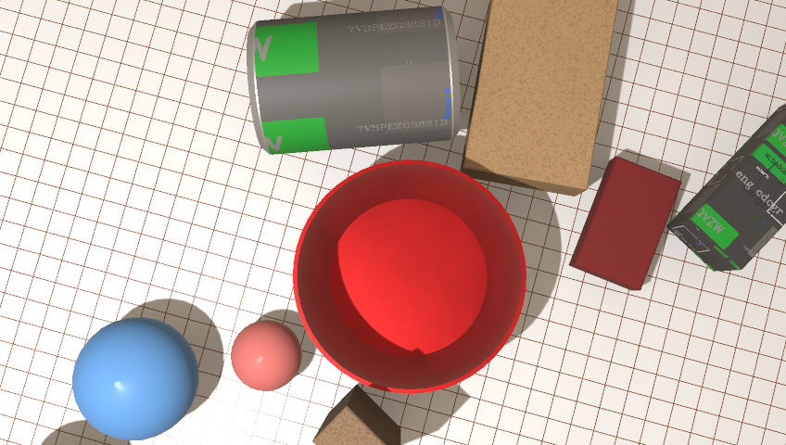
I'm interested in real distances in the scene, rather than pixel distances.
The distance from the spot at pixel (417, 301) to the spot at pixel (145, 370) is 16 cm.
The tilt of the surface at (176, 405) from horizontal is 62 deg.
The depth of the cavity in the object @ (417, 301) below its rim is 6 cm.
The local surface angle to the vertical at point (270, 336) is 52 deg.
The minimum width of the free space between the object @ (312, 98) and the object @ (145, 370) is 11 cm.
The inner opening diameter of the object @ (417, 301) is 12 cm.
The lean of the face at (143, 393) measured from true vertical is 67 deg.
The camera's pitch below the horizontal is 86 deg.
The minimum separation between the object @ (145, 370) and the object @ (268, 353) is 2 cm.
